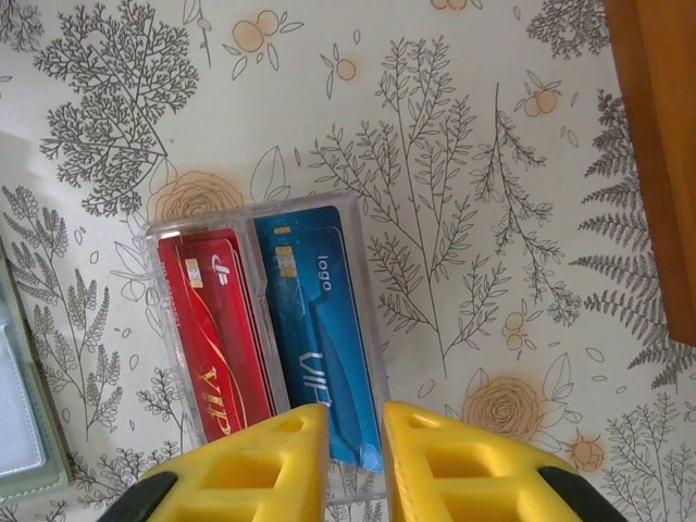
After spinning the image a full circle, would the matt printed cover at pixel x=457, y=143 lie left or right of centre? -> right
If the gripper is at the image centre, which way, right or left, must it move in the image to reach the red card at pixel x=219, y=338? -> left
